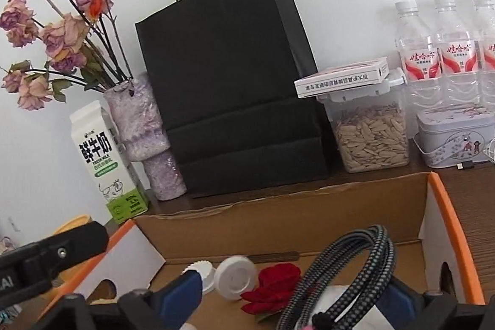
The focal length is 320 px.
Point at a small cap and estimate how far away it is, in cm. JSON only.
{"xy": [235, 274], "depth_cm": 26.9}
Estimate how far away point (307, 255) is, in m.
0.306
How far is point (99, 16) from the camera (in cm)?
31.3
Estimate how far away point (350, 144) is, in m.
0.421
